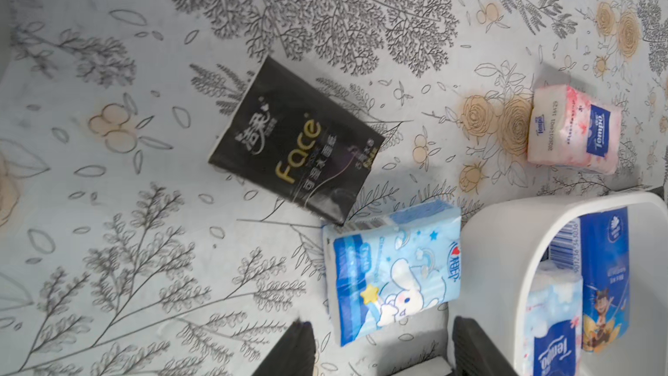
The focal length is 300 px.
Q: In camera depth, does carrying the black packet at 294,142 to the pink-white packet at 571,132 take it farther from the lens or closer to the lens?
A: farther
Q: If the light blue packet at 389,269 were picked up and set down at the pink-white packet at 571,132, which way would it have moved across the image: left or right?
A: right
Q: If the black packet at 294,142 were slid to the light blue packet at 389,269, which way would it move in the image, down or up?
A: down
